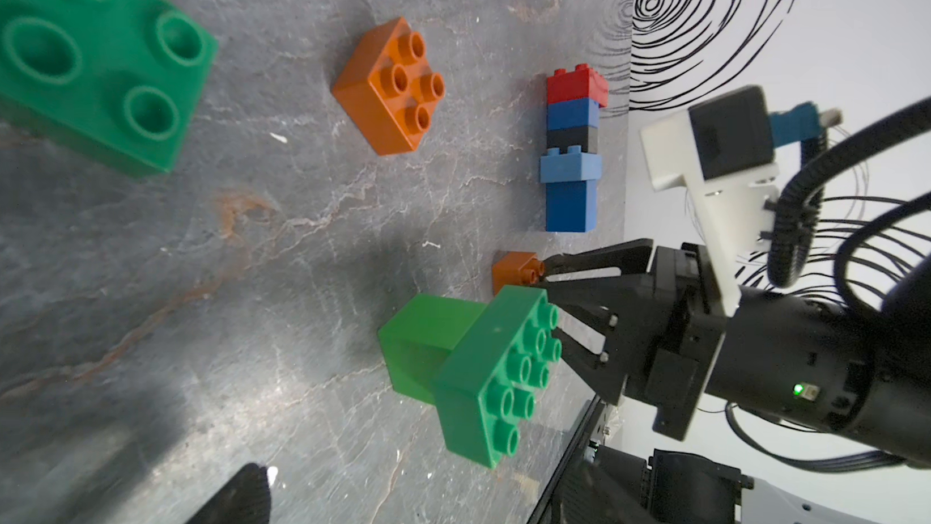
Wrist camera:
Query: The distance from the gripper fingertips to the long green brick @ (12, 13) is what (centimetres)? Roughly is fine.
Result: Close to 11 cm.
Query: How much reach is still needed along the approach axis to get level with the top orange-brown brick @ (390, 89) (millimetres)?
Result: Still 77 mm.
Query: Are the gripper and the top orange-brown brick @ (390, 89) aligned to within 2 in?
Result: no
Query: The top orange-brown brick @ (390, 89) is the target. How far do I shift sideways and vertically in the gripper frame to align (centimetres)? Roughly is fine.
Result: You'd move 1 cm to the left and 8 cm up.
